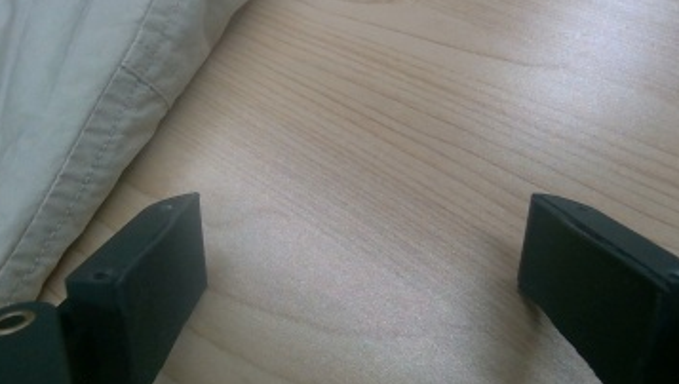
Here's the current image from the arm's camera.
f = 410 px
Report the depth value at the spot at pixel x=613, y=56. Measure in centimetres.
About 14.3 cm
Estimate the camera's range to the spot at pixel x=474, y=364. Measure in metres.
About 0.093 m
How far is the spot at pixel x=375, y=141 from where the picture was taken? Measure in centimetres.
About 12.3 cm
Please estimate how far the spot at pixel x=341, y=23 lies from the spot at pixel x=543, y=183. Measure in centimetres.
About 8.6 cm
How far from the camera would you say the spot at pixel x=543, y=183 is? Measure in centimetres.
About 11.7 cm
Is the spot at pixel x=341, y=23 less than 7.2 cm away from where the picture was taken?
No
